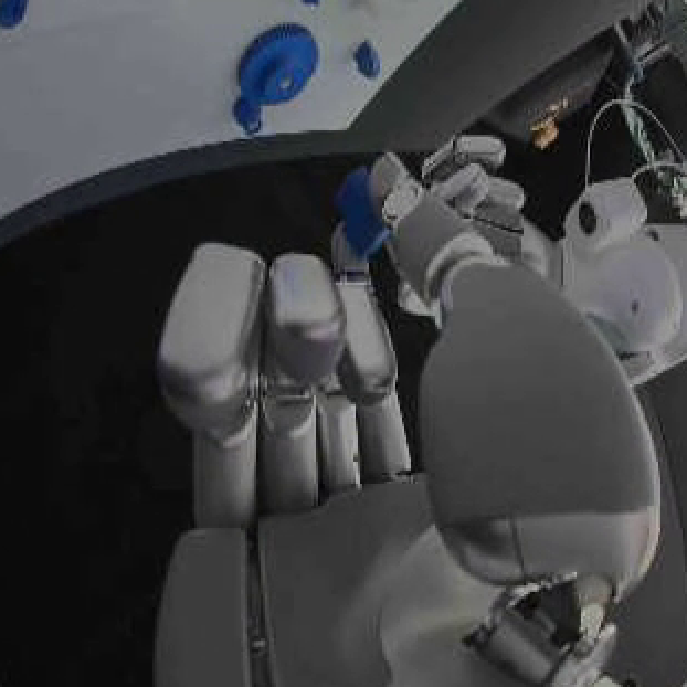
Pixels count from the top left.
Operator: What's the distance from my viewpoint to the spot at <440, 60>? Answer in a sentence.
Robot: From the lens, the spot at <440, 60> is about 274 mm away.
Operator: Checking: how far is the spot at <504, 12> from my camera right now? Answer in a sentence.
Robot: From where the picture was taken, the spot at <504, 12> is about 209 mm away.
Operator: Quick one: depth of the spot at <197, 157>? Answer in a sentence.
Robot: Looking through the camera, the spot at <197, 157> is about 234 mm away.
Operator: How much distance lies between the spot at <493, 3> and the spot at <197, 157>, point to point? Answer in a sentence.
Robot: The segment joining the spot at <493, 3> and the spot at <197, 157> has a length of 315 mm.
Operator: Could you work out the distance between the spot at <303, 111> and the spot at <202, 166>? Answer in a sentence.
Robot: Measured in 3D, the distance from the spot at <303, 111> to the spot at <202, 166> is 107 mm.
